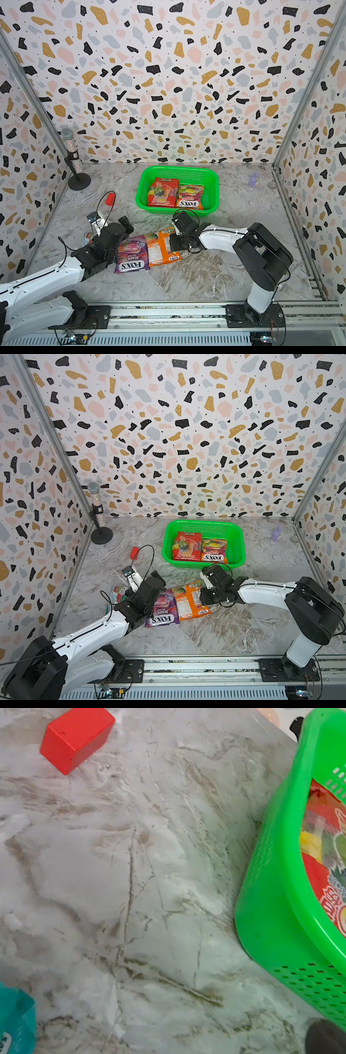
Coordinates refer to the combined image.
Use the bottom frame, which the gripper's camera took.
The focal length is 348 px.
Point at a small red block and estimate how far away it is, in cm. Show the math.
Location: (76, 735)
Edges: (47, 759), (105, 708)
Size in pixels = √((105 - 47)² + (759 - 708)²) = 77 px
Actual size ≈ 6.2 cm
Distance from the camera = focal length · actual size / size in pixels = 348 · 6.2 / 77 = 28.0 cm
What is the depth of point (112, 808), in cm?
27.8
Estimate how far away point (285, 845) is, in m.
0.197
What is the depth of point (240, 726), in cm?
42.2
